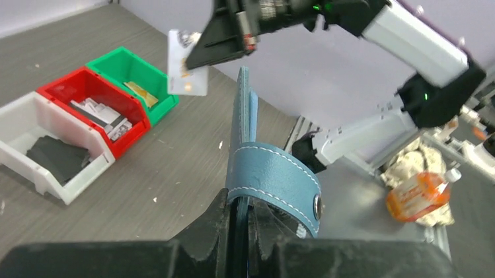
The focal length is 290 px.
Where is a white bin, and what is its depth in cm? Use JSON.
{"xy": [31, 118], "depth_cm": 53.1}
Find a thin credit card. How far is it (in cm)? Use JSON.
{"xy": [187, 80], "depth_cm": 39.0}
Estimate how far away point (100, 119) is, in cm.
59.3
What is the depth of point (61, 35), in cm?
73.0
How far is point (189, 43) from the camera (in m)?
0.385
